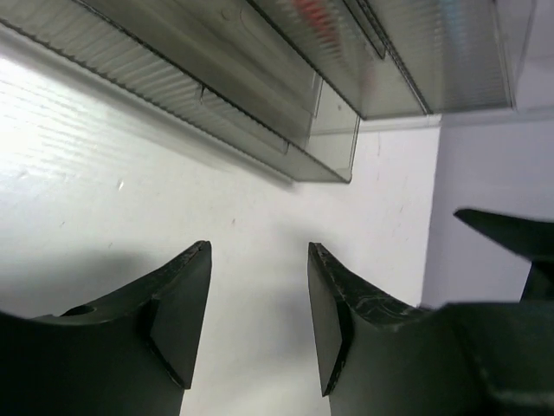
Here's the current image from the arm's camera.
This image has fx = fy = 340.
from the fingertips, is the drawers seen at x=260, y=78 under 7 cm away No.
